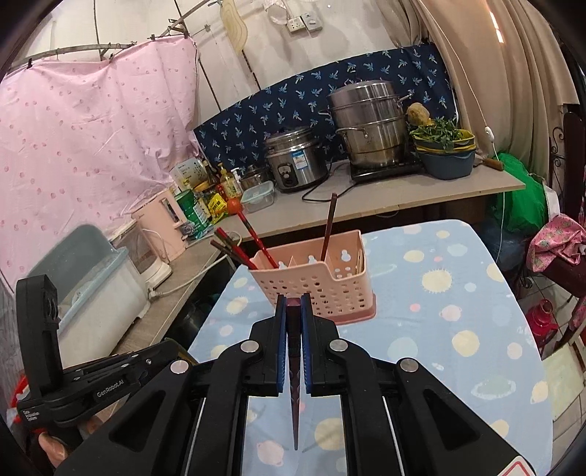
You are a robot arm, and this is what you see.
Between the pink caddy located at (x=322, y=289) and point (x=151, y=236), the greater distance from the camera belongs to point (x=151, y=236).
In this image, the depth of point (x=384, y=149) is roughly 72 centimeters.
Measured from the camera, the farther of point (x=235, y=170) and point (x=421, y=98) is point (x=235, y=170).
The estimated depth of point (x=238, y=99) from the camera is 111 centimeters.
